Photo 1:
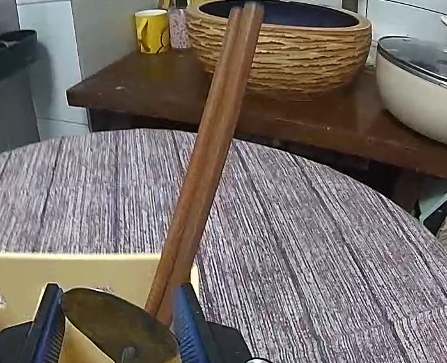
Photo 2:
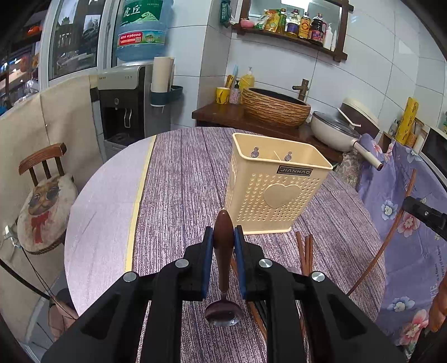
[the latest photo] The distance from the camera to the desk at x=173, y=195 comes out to 13.0 inches.
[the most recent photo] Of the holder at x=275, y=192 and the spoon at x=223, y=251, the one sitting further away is the holder.
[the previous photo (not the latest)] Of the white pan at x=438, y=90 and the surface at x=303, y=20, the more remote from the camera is the surface at x=303, y=20.
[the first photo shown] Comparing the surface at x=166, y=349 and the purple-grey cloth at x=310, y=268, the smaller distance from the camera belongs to the surface at x=166, y=349.
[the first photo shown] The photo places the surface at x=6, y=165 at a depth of 18.9 inches.
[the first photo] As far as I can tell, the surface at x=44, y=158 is 19.6 inches from the camera.
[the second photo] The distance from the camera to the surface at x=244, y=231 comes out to 11.1 inches.
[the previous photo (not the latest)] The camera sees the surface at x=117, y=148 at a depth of 20.8 inches.
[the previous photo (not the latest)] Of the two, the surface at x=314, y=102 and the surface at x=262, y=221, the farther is the surface at x=314, y=102.
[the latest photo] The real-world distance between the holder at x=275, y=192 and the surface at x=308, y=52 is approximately 43.8 inches.
